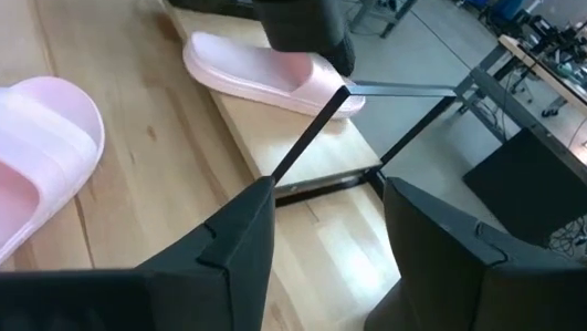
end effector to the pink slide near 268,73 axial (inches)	14
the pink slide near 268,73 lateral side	left
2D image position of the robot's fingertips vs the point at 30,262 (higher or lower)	higher
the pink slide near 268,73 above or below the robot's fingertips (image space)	above
